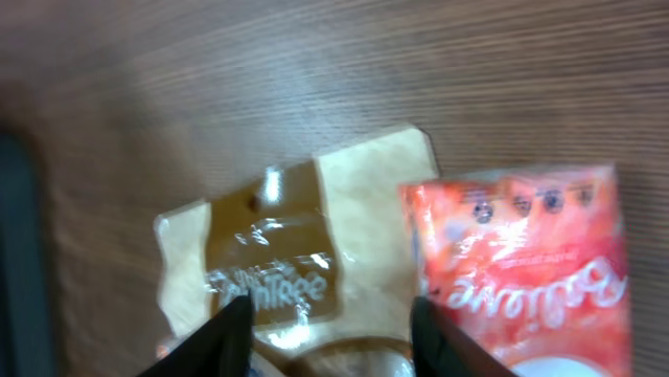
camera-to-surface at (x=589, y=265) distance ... 8.5 cm.
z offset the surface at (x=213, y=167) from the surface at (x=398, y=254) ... 5.4 cm.
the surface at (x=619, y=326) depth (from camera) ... 8.7 cm.
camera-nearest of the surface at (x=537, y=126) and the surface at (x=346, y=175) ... The surface at (x=537, y=126).
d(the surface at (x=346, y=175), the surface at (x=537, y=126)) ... 7.0 cm.
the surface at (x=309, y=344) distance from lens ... 14.0 cm.
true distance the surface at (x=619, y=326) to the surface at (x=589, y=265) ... 1.9 cm.
